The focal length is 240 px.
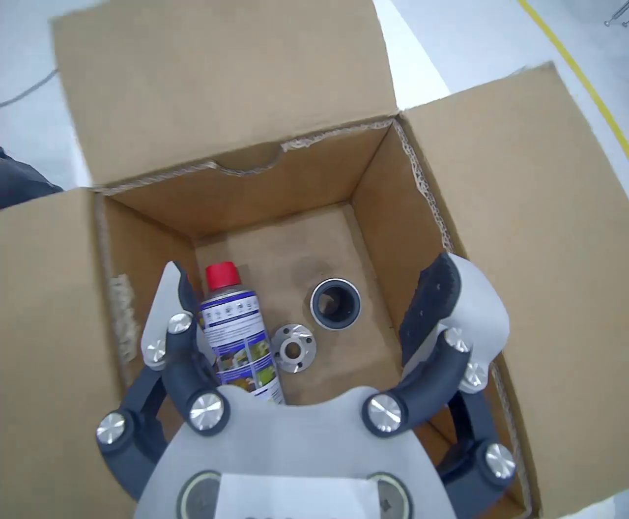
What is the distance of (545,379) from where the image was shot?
5.56 inches

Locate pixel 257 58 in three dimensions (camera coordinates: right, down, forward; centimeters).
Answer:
(-3.7, -13.2, 15.7)

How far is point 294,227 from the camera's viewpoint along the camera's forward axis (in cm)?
31.1

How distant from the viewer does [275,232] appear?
0.308m

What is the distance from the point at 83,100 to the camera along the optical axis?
0.144 meters

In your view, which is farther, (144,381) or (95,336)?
(95,336)

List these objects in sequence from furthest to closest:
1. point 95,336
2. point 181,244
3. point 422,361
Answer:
point 181,244 > point 95,336 > point 422,361

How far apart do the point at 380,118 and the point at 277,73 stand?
82mm

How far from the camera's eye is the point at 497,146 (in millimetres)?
162

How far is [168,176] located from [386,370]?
0.310 meters

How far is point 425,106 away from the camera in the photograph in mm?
174

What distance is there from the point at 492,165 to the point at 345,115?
0.113 m

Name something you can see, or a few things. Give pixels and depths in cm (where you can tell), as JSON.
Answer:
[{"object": "metal flange", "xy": [293, 351], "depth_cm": 28.1}, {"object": "dark ring", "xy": [336, 305]}]

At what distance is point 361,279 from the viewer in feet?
1.002

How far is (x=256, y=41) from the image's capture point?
15.5 cm

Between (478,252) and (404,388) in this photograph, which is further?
(478,252)

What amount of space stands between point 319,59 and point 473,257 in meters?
0.178

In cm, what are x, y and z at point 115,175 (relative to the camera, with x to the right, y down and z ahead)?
(-13.5, -5.0, 15.4)
